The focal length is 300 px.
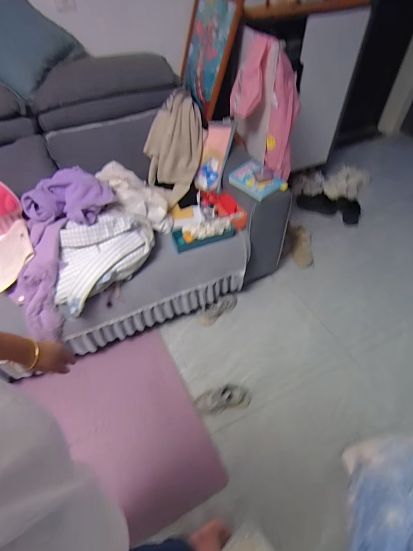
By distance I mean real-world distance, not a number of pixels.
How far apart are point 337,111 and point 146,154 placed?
4.978 ft

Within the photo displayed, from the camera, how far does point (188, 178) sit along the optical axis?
1.609 meters

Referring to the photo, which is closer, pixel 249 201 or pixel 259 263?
pixel 249 201

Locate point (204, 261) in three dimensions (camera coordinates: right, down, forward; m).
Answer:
(-0.008, -0.067, 1.418)

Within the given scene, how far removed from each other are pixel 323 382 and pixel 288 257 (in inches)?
31.12

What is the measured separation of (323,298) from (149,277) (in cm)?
102.9

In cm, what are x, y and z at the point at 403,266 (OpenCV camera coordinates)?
(124.5, -6.0, 191.6)

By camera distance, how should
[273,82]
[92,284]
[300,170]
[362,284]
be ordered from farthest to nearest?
[300,170] → [362,284] → [273,82] → [92,284]

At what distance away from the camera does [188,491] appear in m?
1.167

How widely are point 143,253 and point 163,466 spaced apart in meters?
0.895

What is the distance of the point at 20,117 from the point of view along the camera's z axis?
4.794 ft

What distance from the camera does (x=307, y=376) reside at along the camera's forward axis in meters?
1.461

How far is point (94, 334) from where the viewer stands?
1.352 meters

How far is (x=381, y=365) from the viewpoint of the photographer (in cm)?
146.2

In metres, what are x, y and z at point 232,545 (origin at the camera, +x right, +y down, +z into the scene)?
(0.032, 0.334, 0.374)

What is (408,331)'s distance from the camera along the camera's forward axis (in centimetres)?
159.9

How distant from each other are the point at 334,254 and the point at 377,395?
93.1cm

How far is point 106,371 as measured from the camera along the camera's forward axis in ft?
4.940

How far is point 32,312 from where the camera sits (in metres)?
1.165

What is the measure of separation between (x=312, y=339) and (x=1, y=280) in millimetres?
1437

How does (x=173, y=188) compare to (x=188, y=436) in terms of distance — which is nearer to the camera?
(x=188, y=436)

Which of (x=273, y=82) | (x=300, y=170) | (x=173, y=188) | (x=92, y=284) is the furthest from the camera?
(x=300, y=170)

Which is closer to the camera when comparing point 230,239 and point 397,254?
point 230,239
